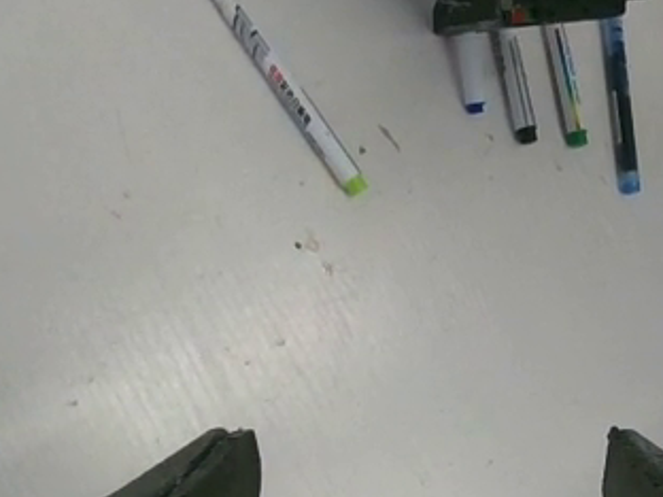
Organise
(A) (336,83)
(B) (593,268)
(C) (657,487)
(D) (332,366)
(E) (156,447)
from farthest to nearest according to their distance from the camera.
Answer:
1. (B) (593,268)
2. (A) (336,83)
3. (D) (332,366)
4. (E) (156,447)
5. (C) (657,487)

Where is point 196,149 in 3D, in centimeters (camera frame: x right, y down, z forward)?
(-5.7, -4.2, 37.7)

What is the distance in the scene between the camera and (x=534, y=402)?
16.09 inches

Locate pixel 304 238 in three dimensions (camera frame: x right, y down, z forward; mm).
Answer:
(-11, -4, 385)

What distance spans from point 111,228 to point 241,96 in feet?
0.275

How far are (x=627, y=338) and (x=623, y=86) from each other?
0.460 feet

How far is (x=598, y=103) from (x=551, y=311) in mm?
124

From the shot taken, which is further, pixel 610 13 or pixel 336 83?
pixel 336 83

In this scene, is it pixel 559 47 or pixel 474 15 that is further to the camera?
pixel 559 47

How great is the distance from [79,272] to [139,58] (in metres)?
0.096

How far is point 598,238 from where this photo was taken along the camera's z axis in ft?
1.449

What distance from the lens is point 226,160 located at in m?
0.380

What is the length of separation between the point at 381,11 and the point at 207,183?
12.7 centimetres

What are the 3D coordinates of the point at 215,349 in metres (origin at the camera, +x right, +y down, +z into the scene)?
(-0.049, 0.044, 0.361)

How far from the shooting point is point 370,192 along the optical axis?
1.315 feet

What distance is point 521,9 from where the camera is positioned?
13.33 inches

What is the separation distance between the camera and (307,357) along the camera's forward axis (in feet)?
1.226

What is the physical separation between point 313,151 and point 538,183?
0.123 m

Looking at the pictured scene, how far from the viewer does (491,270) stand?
1.361 feet

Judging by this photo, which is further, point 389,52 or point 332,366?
point 389,52

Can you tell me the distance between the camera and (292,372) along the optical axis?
1.214 feet

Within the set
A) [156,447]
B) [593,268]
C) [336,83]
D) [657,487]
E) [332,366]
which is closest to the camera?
[657,487]

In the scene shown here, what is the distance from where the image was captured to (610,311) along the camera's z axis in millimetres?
436
